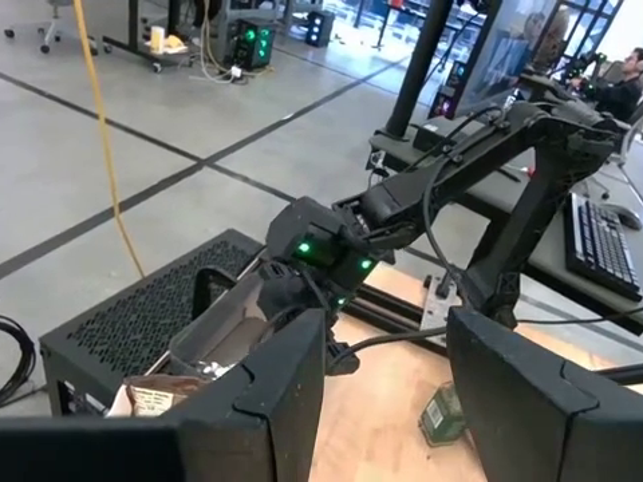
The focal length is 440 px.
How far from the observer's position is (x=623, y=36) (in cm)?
443.5

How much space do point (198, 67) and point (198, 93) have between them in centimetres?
71.3

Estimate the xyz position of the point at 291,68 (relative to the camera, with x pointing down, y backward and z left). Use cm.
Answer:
(-203.6, -516.7, 35.0)

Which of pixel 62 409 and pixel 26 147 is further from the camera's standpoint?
pixel 26 147

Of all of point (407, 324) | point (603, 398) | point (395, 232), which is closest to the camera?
point (603, 398)

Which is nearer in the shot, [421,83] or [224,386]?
[224,386]

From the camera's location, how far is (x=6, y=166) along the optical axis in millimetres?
2289

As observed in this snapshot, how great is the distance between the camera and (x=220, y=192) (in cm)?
261.4

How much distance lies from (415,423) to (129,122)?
119.96 inches

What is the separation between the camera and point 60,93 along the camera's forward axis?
315.3cm

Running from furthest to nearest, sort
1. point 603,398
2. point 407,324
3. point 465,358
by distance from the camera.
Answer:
point 407,324 → point 465,358 → point 603,398

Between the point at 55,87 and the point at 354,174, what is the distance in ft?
7.332

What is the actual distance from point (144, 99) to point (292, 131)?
1168mm

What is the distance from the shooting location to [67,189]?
2260 mm

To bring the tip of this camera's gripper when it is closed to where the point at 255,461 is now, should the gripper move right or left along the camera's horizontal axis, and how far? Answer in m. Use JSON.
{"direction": "left", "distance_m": 0.024}

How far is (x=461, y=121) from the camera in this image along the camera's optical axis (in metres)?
1.044

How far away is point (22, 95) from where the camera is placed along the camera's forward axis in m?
2.967

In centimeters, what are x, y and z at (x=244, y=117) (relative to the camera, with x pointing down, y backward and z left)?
(-103.1, -365.3, 63.6)

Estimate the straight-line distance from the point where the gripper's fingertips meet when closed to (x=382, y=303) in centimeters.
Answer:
65.2

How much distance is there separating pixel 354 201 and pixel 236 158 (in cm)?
259.6

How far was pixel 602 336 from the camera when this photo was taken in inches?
88.39

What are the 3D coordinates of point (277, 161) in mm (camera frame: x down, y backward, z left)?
(-568, -3125, 306)

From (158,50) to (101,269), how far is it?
278.2cm

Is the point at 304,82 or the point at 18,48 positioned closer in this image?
the point at 18,48

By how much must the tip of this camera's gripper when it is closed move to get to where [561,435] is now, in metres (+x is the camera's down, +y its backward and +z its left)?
(0.007, 0.051, -0.018)

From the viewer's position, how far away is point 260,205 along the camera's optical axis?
102.32 inches

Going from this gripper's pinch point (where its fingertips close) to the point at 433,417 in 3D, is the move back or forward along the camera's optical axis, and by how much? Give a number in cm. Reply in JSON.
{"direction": "forward", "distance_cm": 43.9}
